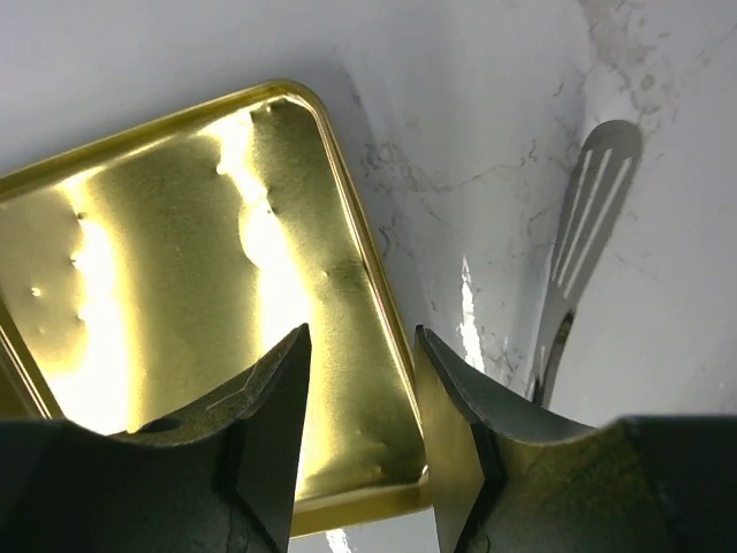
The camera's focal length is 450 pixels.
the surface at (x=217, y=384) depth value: 19.0 cm
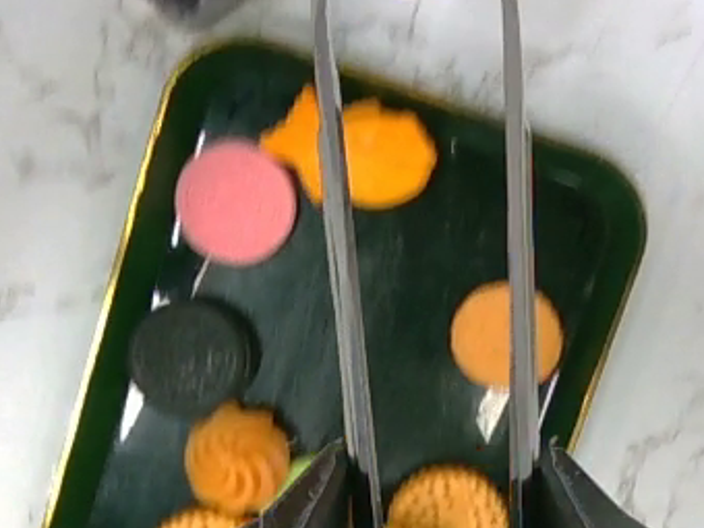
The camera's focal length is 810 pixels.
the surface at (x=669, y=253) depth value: 31.3 cm
